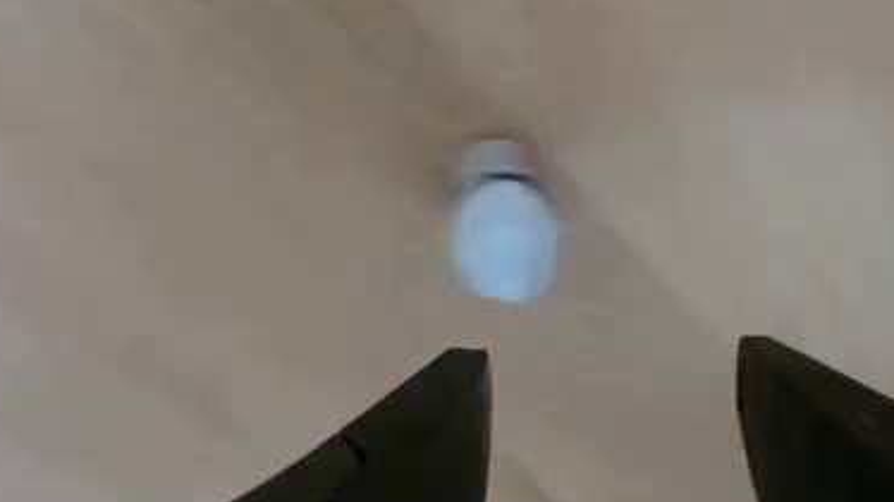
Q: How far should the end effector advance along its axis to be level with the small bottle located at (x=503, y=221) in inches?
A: 2 in
